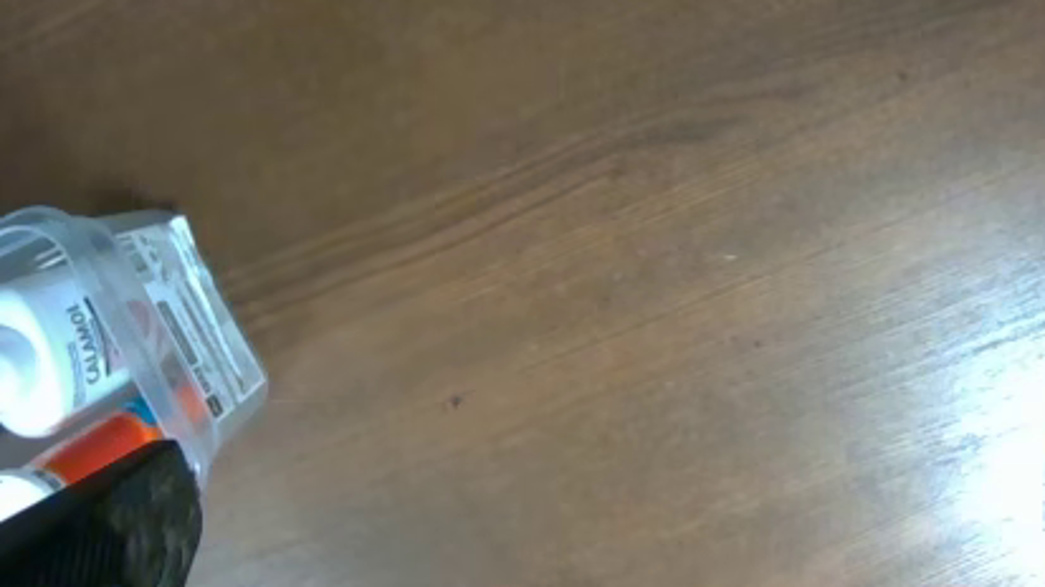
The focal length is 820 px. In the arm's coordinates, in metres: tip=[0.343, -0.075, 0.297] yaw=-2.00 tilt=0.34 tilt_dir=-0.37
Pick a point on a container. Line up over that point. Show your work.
Container: pixel (145, 342)
Going straight down, the gripper lands at: (606, 201)
Gap right in the picture ≈ -0.182 m
Gap up in the picture ≈ -0.048 m
Picture right, in the arm's axes = (cos(yaw), sin(yaw)) = (cos(-2.00), sin(-2.00)) = (-0.416, -0.909)
Picture up, in the arm's axes = (-sin(yaw), cos(yaw)) = (0.909, -0.416)
Move = gap right × picture right + gap up × picture up = -0.182 × (-0.416, -0.909) + (-0.048) × (0.909, -0.416) = (0.032, 0.185) m
Goal = tip + move = (0.343, -0.075) + (0.032, 0.185) = (0.375, 0.110) m
Length of the move = √(0.032² + 0.185²) = 0.188 m
Already lined up (within 0.02 m)? 0.188 ≥ 0.02, so no
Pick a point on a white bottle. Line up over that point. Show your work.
White bottle: pixel (31, 368)
Going straight down, the gripper lands at: (606, 201)
Gap right in the picture ≈ -0.218 m
Gap up in the picture ≈ -0.053 m
Picture right, in the arm's axes = (cos(yaw), sin(yaw)) = (cos(-2.00), sin(-2.00)) = (-0.416, -0.909)
Picture up, in the arm's axes = (-sin(yaw), cos(yaw)) = (0.909, -0.416)
Move = gap right × picture right + gap up × picture up = -0.218 × (-0.416, -0.909) + (-0.053) × (0.909, -0.416) = (0.043, 0.220) m
Goal = tip + move = (0.343, -0.075) + (0.043, 0.220) = (0.386, 0.145) m
Length of the move = √(0.043² + 0.220²) = 0.224 m
Already lined up (within 0.02 m)? 0.224 ≥ 0.02, so no
